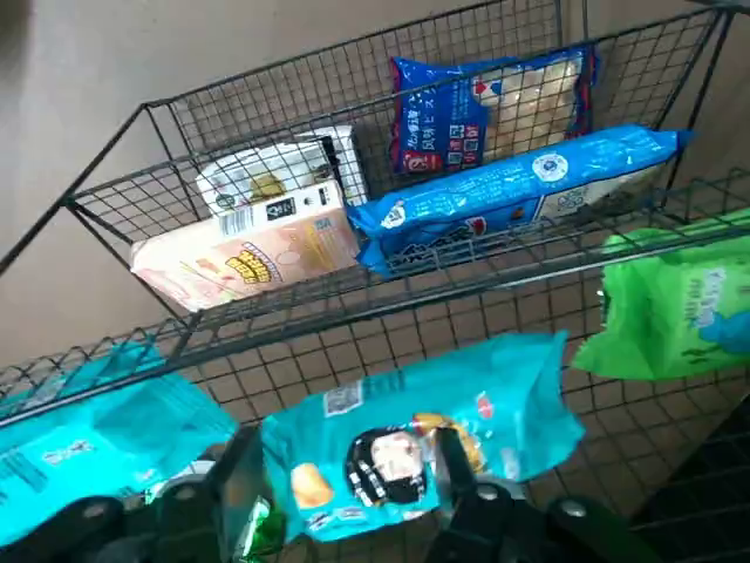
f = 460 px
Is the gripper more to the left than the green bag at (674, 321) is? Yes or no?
Yes.
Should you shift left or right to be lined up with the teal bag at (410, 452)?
right
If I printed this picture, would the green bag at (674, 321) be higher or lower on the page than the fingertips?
Higher.
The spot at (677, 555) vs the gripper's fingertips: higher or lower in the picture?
Lower.
